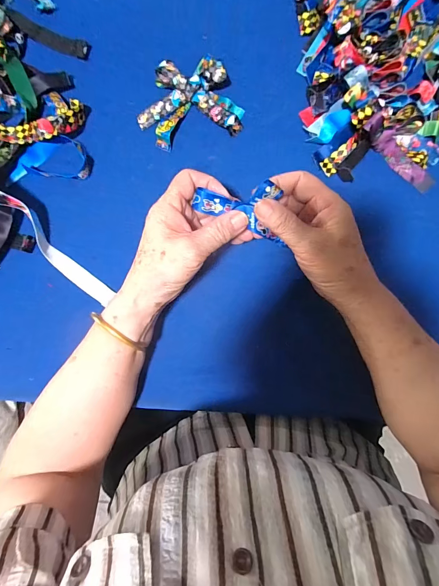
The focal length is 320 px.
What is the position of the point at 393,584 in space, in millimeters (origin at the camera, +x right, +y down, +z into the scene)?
(92, 154, 168)

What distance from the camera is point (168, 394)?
36.4 cm

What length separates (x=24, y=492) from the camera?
11.27 inches

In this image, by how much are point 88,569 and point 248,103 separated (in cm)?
46.2

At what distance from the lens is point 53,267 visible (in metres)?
0.38

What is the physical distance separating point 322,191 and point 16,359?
383 mm

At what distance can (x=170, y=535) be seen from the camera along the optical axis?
0.20 m

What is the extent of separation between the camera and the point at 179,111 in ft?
1.27

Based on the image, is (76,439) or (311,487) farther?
(76,439)

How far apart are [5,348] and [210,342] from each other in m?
0.24

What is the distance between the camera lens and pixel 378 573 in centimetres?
17.2

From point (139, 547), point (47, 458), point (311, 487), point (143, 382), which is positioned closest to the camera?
point (139, 547)

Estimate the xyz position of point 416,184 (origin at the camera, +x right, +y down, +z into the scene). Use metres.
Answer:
(0.232, -0.127, 0.374)

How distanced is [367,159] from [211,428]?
14.71 inches

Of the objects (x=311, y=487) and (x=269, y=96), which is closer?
(x=311, y=487)

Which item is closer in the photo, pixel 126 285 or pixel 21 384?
pixel 126 285

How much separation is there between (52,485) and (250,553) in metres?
0.20

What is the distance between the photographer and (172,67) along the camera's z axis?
0.37m

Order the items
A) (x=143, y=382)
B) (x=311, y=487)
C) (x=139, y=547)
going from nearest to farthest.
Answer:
(x=139, y=547), (x=311, y=487), (x=143, y=382)

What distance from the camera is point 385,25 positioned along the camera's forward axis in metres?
0.36

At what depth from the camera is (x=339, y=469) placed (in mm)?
231

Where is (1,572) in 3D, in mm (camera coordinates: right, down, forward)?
(-145, 186, 212)

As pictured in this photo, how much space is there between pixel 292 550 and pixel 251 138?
15.48 inches
